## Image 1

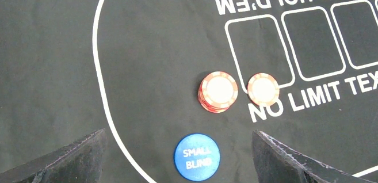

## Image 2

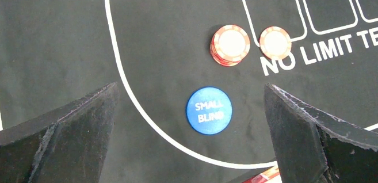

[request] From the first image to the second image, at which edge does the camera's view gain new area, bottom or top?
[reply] bottom
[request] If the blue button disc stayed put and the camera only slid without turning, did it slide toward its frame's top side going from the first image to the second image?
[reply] no
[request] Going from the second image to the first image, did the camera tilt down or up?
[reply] up
